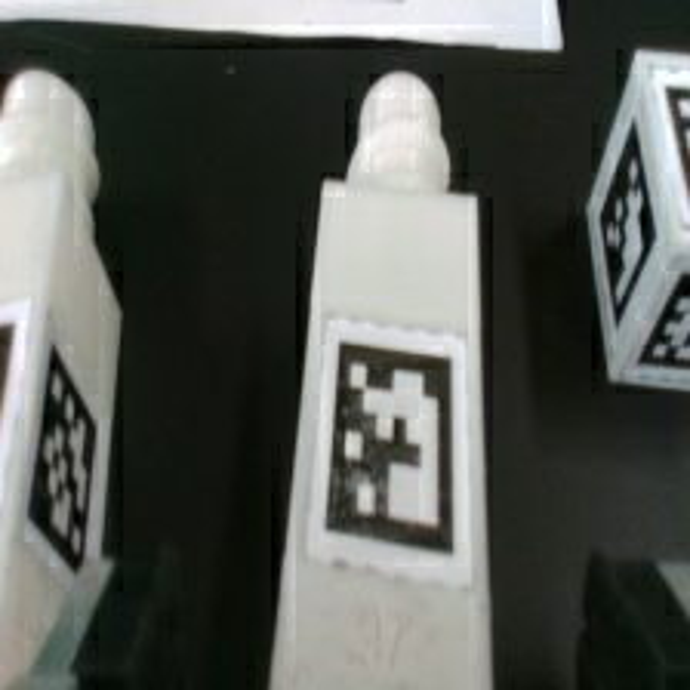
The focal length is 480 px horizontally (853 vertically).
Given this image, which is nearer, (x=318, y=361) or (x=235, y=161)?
(x=318, y=361)

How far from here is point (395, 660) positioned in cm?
6.8

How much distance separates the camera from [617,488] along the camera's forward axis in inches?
4.27

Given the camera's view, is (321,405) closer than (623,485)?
Yes

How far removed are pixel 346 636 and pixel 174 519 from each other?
2.12 inches

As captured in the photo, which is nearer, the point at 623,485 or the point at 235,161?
the point at 623,485

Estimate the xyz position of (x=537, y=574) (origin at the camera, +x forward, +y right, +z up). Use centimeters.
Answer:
(10.3, 4.0, -2.8)

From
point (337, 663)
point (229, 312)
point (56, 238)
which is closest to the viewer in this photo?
point (337, 663)

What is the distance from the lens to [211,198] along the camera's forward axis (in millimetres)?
137

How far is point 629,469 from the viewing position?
11.0 centimetres

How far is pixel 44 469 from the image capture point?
0.283 ft

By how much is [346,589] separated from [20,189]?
0.080m

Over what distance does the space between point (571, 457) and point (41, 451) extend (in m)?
0.107

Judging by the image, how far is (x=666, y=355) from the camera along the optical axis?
4.32 inches

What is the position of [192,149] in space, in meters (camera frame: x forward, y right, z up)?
(0.143, -0.046, 0.031)

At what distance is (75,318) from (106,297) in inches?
0.58

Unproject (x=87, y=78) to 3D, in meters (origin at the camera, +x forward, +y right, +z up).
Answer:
(0.153, -0.082, 0.046)

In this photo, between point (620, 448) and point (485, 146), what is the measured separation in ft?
0.194

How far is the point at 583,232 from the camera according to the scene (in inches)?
5.17

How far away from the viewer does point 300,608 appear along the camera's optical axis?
2.80 inches

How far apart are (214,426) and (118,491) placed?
2.2 centimetres

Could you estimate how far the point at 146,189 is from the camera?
0.453 ft

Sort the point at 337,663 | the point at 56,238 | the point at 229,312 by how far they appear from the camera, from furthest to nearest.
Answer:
the point at 229,312
the point at 56,238
the point at 337,663
